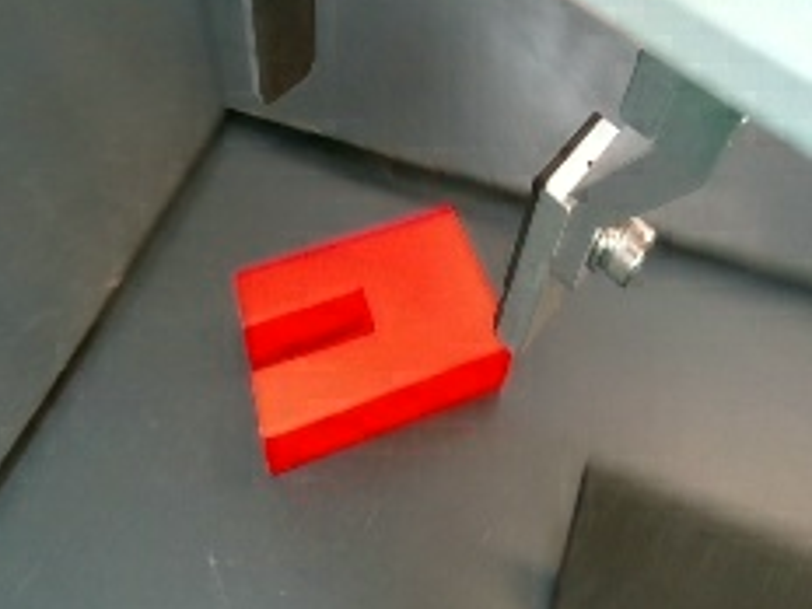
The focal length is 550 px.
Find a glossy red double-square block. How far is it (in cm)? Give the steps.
Position in the image: (365, 334)
Opposite edges: (252, 374), (491, 295)
Size in pixels = sqrt((491 - 252)^2 + (374 - 295)^2) = 252 px
Physical size ≈ 9.9 cm
Distance from the camera = focal length * physical size / size in pixels = 550 * 9.9 / 252 = 21.6 cm
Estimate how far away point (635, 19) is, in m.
0.07
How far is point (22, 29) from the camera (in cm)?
24.0
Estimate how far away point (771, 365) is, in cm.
23.6
